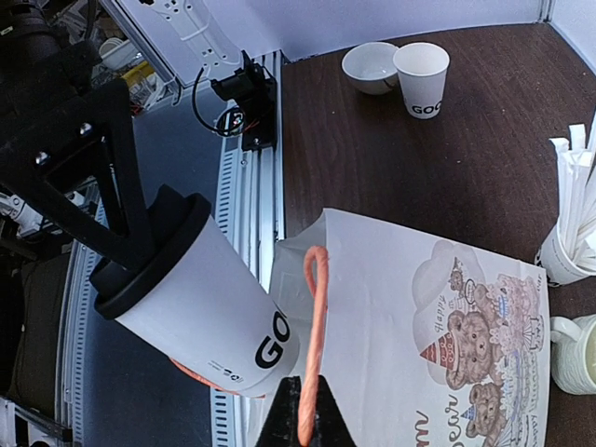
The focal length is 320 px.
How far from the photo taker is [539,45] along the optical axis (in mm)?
494

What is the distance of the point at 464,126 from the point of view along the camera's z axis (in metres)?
0.470

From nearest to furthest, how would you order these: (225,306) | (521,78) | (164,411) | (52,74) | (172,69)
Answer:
(52,74) < (225,306) < (164,411) < (521,78) < (172,69)

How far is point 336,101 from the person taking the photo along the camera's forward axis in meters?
0.574

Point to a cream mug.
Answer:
(573, 354)

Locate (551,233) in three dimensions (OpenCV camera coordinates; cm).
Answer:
(29.0, 1.4, 28.8)

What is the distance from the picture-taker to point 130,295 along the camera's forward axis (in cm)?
12.1

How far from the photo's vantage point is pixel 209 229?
14.3 cm

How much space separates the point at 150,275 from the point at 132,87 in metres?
0.949

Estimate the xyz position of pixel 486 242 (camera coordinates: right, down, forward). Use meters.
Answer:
(0.254, 0.029, 0.386)

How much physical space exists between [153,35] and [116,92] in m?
0.714

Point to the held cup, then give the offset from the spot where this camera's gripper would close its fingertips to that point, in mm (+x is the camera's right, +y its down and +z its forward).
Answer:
(200, 312), offset (-49, -12, 47)

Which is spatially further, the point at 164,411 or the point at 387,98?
the point at 387,98

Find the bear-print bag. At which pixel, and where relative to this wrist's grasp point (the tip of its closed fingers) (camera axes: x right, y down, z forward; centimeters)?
[419,318], offset (7.2, 0.6, 9.1)

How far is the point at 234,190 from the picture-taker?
55.3cm

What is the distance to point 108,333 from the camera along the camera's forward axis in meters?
0.508

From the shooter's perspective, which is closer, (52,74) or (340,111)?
(52,74)

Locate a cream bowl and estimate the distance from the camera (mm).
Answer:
(372,65), 541 mm

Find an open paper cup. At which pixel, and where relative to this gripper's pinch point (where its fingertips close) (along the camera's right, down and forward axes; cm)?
(421, 78), offset (17.3, -26.4, 31.8)

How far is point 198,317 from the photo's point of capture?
0.455 ft

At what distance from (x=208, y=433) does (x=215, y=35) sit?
589 mm

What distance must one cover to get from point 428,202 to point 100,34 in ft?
3.288
